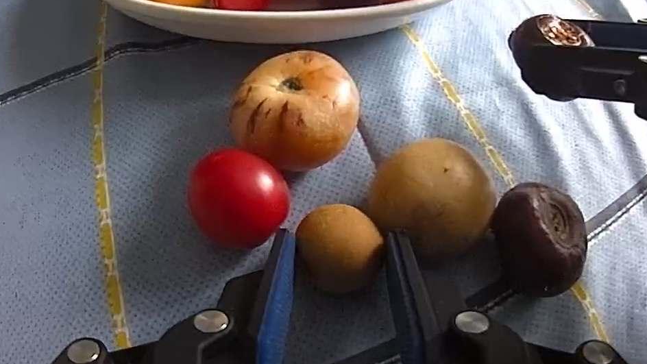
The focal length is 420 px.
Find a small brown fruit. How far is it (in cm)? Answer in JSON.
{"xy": [339, 247], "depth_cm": 11.9}
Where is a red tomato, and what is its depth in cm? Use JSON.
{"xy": [238, 196], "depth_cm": 12.1}
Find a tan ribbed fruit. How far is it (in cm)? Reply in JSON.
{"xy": [295, 110], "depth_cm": 13.5}
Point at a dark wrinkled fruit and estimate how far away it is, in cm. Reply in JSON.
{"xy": [539, 237], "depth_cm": 12.1}
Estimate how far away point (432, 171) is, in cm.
12.9
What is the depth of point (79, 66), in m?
0.182
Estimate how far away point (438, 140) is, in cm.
14.1
